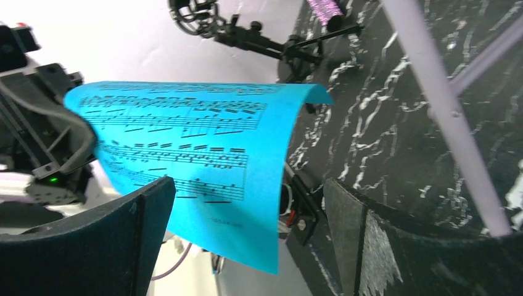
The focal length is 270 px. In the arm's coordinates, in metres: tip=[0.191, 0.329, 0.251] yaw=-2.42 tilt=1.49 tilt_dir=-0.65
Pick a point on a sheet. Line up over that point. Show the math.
Sheet: at (198, 132)
Going straight down, the gripper lands at: (494, 217)
Gap right in the image ≈ -0.007 m
Gap up in the image ≈ 0.030 m
Image right, in the arm's axes = (cos(yaw), sin(yaw)) = (cos(-2.42), sin(-2.42)) = (-0.751, -0.661)
Image up, in the arm's axes = (-sin(yaw), cos(yaw)) = (0.661, -0.751)
Move = gap right · image right + gap up · image up = -0.007 · (-0.751, -0.661) + 0.030 · (0.661, -0.751) = (0.025, -0.018) m
Goal = tip + move = (0.191, 0.329) + (0.025, -0.018) = (0.216, 0.311) m
Length of the move = √(0.025² + (-0.018)²) = 0.031 m
Lined up before the move (within 0.02 m)? 0.031 ≥ 0.02, so no
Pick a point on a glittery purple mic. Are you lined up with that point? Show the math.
Glittery purple mic: at (331, 12)
Going straight down, the gripper lands at: (494, 217)
Gap right in the image ≈ -0.092 m
Gap up in the image ≈ 0.379 m
Image right, in the arm's axes = (cos(yaw), sin(yaw)) = (cos(-2.42), sin(-2.42)) = (-0.751, -0.661)
Image up, in the arm's axes = (-sin(yaw), cos(yaw)) = (0.661, -0.751)
Move = gap right · image right + gap up · image up = -0.092 · (-0.751, -0.661) + 0.379 · (0.661, -0.751) = (0.320, -0.224) m
Goal = tip + move = (0.191, 0.329) + (0.320, -0.224) = (0.511, 0.105) m
Length of the move = √(0.320² + (-0.224)²) = 0.391 m
Lined up (within 0.02 m)? 0.391 ≥ 0.02, so no
